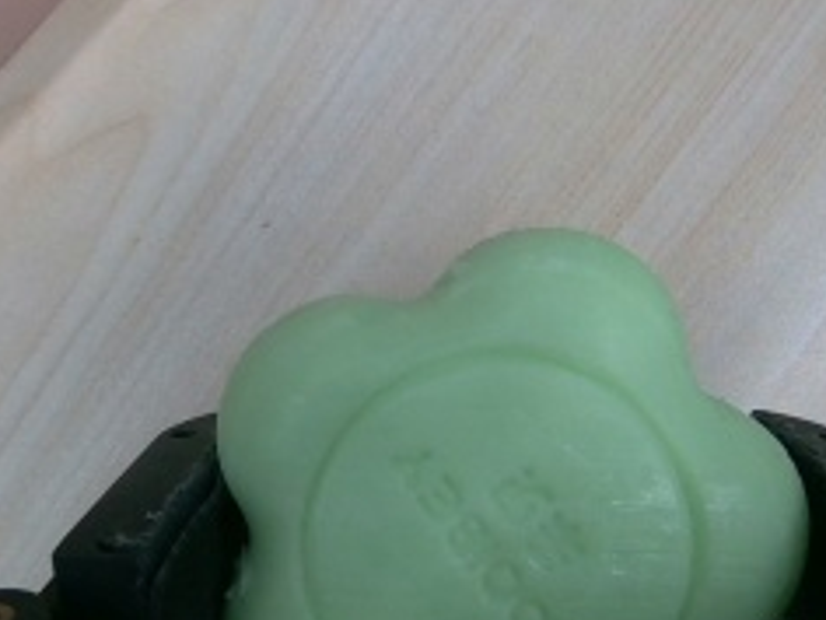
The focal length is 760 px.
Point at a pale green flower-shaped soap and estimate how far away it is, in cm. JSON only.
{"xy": [526, 513], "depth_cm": 7.2}
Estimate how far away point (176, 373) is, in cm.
14.4
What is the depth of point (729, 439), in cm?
7.8
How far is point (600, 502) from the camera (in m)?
0.072
